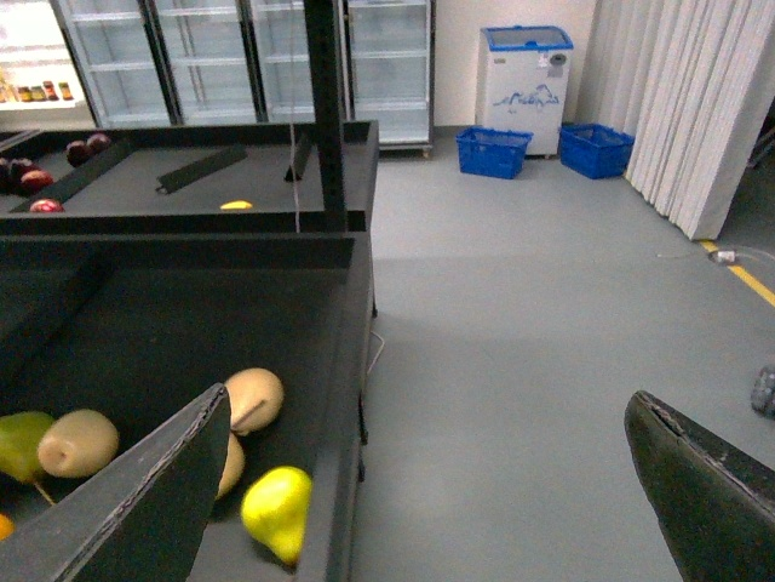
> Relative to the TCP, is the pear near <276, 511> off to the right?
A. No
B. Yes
A.
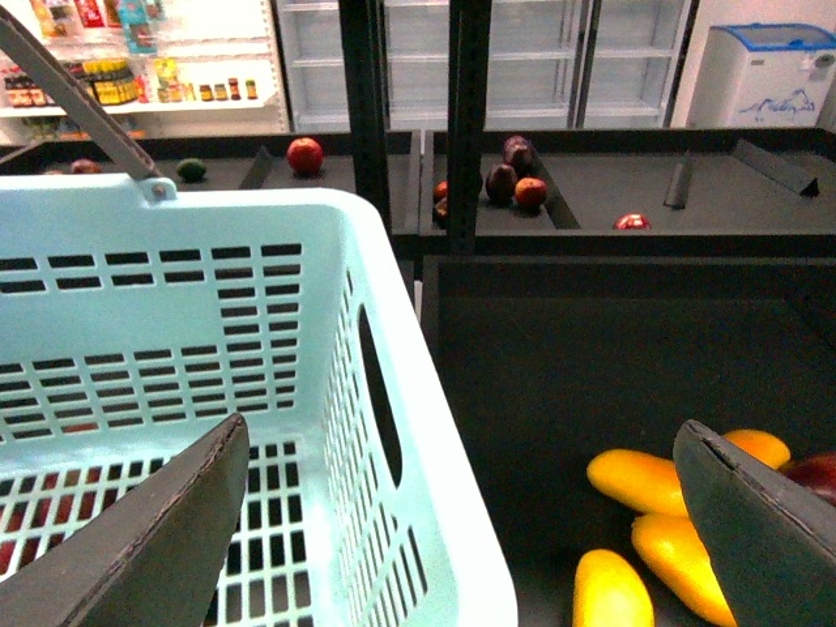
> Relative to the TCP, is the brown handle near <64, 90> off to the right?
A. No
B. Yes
A.
